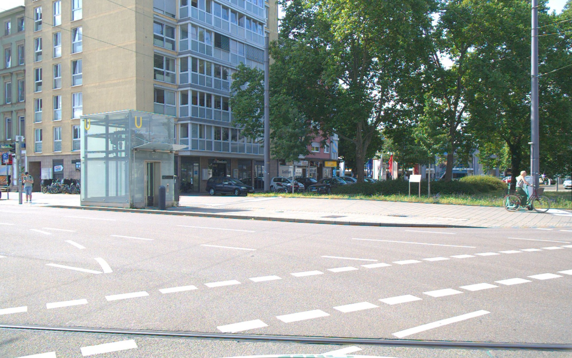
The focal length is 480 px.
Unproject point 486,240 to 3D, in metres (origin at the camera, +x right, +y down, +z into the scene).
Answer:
(4.58, 1.43, 11.25)

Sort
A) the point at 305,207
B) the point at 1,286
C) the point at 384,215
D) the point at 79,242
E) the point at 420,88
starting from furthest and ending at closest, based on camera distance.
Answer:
the point at 420,88 > the point at 305,207 > the point at 384,215 > the point at 79,242 > the point at 1,286

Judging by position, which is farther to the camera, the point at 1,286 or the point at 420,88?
the point at 420,88

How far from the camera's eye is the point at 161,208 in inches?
865

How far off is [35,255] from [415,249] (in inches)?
297

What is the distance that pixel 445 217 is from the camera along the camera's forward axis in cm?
1855

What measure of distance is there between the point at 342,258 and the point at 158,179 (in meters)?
17.1

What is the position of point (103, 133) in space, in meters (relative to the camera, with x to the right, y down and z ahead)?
(-9.07, -1.96, 23.30)

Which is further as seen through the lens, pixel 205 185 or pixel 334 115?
pixel 205 185

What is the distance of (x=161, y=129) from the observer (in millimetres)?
23767

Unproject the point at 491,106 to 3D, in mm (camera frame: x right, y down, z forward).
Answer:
(15129, -4987, 36199)

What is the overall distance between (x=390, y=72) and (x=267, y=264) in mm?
29079

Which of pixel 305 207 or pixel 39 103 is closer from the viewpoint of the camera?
pixel 305 207

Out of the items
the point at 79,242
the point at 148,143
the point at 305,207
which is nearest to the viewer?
the point at 79,242

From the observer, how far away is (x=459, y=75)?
42.1m

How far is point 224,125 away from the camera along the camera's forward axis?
1789 inches

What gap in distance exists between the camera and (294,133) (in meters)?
32.6

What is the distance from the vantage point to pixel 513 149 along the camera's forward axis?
149 feet

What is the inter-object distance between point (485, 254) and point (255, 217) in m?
10.5

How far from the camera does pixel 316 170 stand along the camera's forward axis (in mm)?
65254

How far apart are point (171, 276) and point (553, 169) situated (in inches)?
1861

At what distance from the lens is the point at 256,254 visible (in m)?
9.14

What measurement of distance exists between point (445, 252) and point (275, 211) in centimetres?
1182
